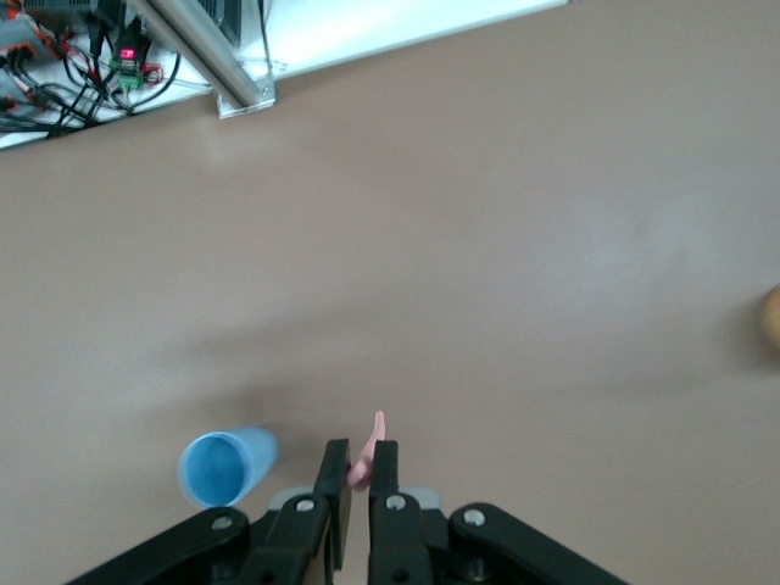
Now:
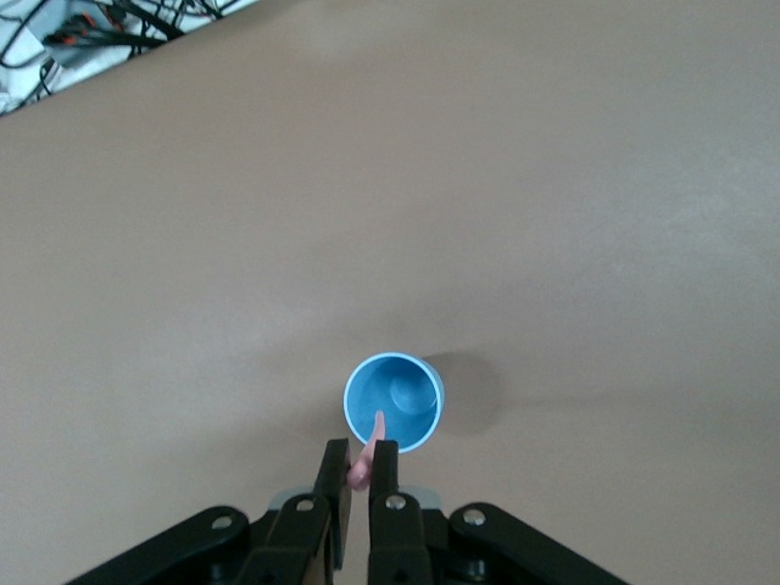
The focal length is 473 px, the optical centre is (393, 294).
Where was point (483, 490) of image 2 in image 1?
hidden
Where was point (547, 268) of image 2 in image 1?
[367, 367]
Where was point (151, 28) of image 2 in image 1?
[68, 116]
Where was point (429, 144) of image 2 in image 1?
[288, 254]
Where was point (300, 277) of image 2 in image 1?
[176, 351]
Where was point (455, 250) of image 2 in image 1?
[299, 344]
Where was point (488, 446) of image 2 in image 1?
hidden
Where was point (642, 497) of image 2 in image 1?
hidden
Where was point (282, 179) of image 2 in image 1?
[168, 266]
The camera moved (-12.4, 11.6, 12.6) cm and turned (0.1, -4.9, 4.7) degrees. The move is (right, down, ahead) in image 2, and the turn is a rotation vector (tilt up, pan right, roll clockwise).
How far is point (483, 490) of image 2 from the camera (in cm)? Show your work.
In image 1: hidden, so can't triangulate
Estimated depth ≈ 45.2 cm
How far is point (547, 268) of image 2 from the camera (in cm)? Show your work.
In image 1: (367, 367)
Lens distortion: small
Corrected for the turn = (367, 367) rotated by (-0.1, 4.9, -4.7) degrees = (414, 368)
Disparity in x = 414 - 547 = -133 px
Pixels from centre = 414 - 393 = 21 px
Depth = (focal length × move right - pixels from centre × move ahead) / disparity = (473 × (-12.4) - 21 × 12.6) / (-133) = (-5865.2 - 264.6) / (-133) = -6129.8 / (-133) = 46.1 cm
